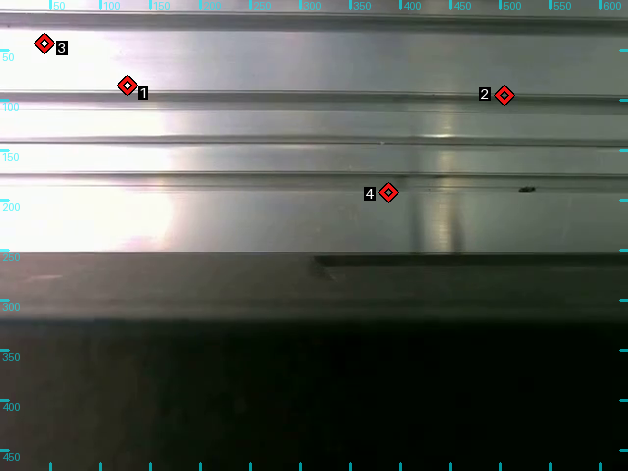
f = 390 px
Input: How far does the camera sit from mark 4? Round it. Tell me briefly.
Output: Estimated at 22 cm.
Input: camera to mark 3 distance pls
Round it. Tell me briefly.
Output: Looks like 19 cm.
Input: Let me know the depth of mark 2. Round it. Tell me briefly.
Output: Its depth is about 19 cm.
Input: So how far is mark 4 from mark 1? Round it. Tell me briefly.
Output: About 15 cm, straight-line.
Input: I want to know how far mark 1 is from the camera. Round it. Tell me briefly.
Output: About 19 cm from the camera.
